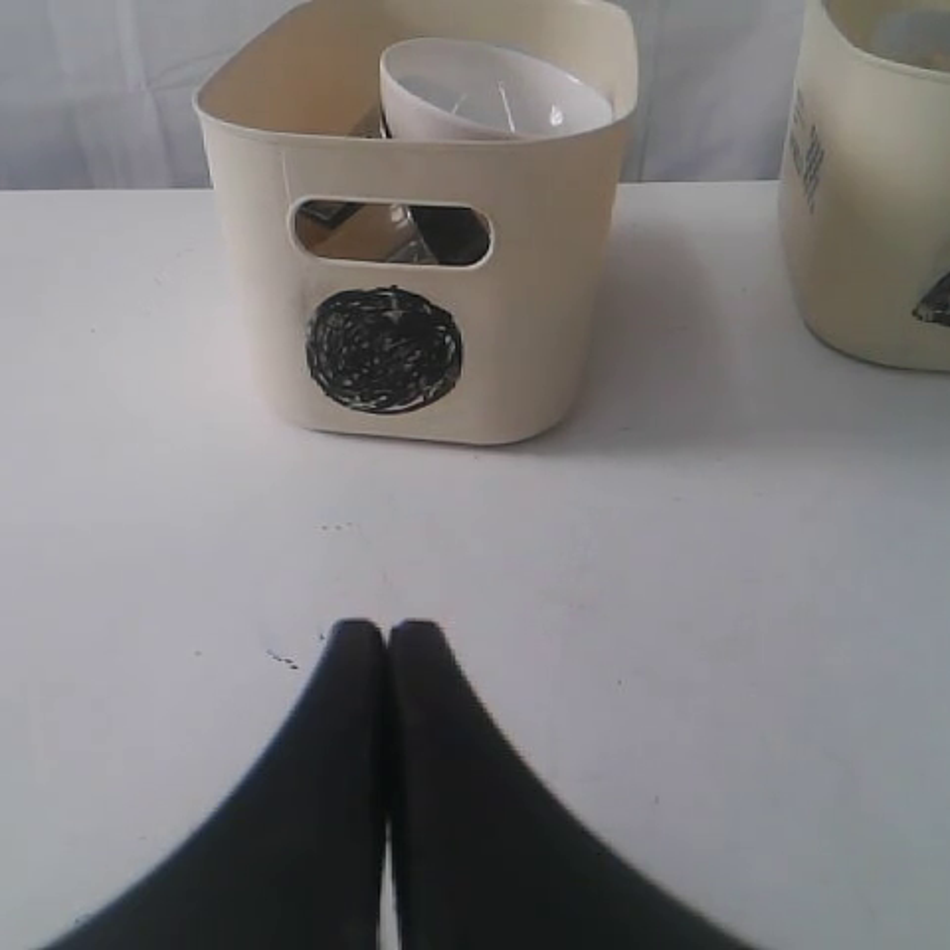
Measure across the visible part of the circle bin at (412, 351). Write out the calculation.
Real size ≈ 15.4 cm
Opposite edges: (222, 221), (608, 221)
Size in the image = 608 − 222 = 386 px
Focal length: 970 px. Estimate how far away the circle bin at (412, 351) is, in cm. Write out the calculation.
Distance = focal length × real size ÷ size in the image = 970 × 15.4 ÷ 386 = 38.7 cm
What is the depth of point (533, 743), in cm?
30.5
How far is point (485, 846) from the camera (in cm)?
7.1
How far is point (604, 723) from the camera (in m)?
0.311
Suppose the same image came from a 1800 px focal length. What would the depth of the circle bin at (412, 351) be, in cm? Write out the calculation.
Distance = focal length × real size ÷ size in the image = 1800 × 15.4 ÷ 386 = 71.8 cm
